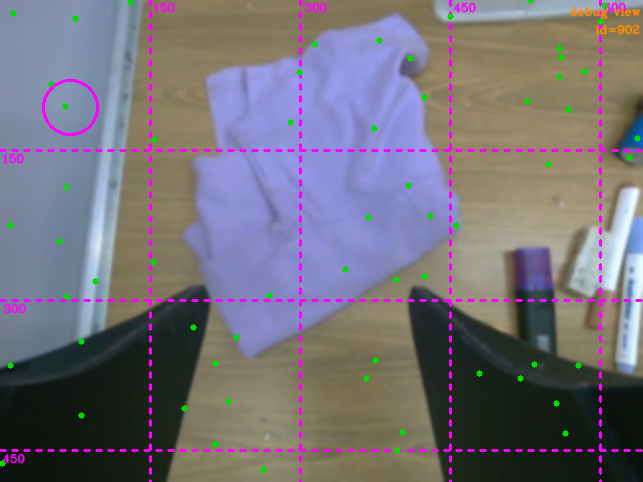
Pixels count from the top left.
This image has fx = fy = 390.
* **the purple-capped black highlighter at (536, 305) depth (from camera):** 11.6 inches.
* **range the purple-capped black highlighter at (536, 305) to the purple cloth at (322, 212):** 6.9 inches.
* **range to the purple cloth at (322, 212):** 11.2 inches.
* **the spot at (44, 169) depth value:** 11.8 inches.
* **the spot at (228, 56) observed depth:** 13.3 inches.
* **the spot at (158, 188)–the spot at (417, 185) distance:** 8.2 inches.
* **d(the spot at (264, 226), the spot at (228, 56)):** 6.5 inches.
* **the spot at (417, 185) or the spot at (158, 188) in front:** The spot at (417, 185).
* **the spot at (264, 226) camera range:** 11.2 inches.
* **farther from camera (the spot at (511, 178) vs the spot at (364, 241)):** The spot at (511, 178).
